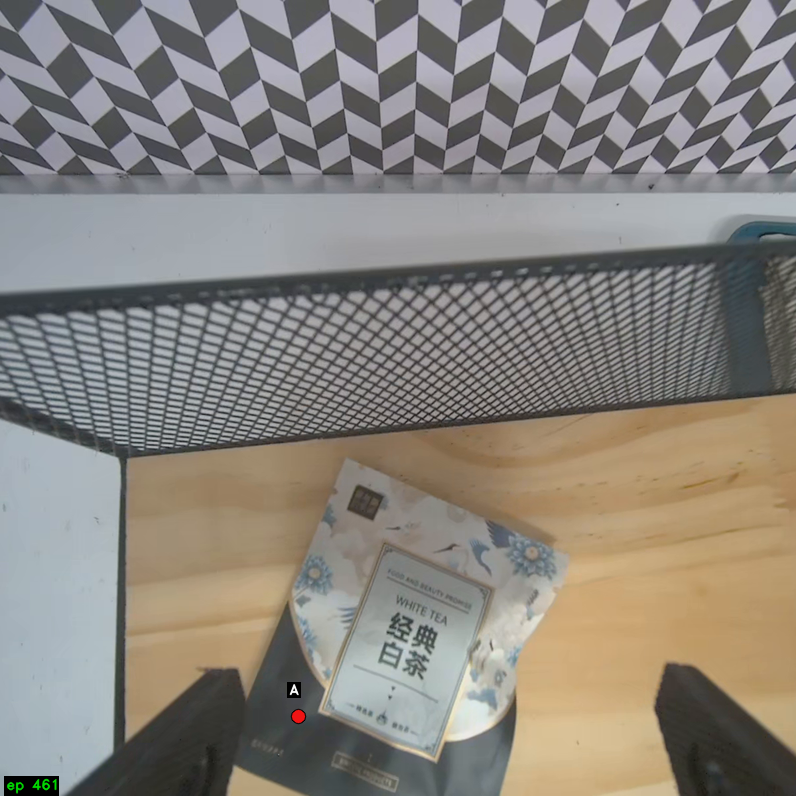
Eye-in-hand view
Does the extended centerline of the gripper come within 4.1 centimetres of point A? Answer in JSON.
{"answer": false}

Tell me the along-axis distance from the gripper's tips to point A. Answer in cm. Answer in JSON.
{"answer_cm": 2.1}

